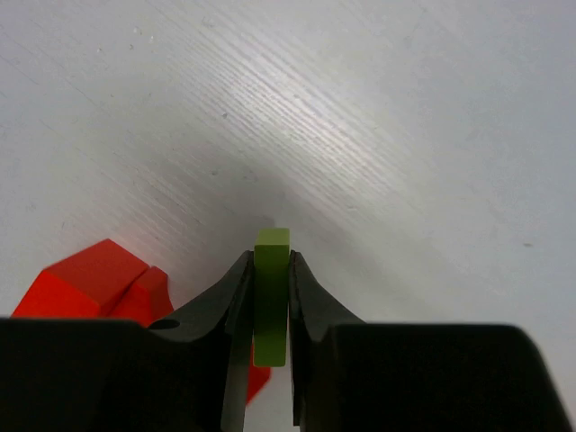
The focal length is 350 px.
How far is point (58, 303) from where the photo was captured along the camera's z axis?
4.97 inches

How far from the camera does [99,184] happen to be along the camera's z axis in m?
0.167

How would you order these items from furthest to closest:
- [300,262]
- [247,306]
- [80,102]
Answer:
1. [80,102]
2. [300,262]
3. [247,306]

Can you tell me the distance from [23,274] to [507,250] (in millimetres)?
245

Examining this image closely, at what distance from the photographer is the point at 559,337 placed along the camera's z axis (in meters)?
0.191

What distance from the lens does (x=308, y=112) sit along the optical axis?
0.165 m

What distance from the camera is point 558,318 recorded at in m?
0.189

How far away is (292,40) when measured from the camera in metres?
0.159

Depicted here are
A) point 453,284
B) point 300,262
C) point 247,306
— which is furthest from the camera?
point 453,284

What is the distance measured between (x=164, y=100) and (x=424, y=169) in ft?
0.420

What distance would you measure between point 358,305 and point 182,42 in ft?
0.500

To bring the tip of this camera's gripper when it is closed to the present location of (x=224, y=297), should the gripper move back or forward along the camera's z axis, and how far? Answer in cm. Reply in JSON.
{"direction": "back", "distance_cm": 5.5}

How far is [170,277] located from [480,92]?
17.6 cm

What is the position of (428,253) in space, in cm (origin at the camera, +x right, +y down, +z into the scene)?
(7.2, 1.6, 18.0)

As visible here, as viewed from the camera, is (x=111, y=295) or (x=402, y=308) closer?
(x=111, y=295)

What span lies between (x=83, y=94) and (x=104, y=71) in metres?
0.014

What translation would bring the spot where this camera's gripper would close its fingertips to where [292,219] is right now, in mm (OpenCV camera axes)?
(8, -18, 24)

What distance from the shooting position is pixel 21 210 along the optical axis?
0.549 feet

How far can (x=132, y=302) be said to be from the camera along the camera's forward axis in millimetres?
153

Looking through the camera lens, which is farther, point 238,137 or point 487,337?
point 238,137

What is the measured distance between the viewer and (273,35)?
159 millimetres

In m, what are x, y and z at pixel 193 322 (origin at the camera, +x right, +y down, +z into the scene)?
(-0.021, 0.022, 0.077)

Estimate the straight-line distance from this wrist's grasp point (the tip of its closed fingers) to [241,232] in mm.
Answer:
32

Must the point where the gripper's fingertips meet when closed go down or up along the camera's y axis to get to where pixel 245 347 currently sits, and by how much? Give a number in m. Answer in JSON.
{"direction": "down", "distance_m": 0.020}

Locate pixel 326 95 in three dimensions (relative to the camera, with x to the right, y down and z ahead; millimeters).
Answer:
(18, -59, 164)

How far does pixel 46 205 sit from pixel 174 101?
0.262 feet

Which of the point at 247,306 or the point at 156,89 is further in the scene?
the point at 156,89
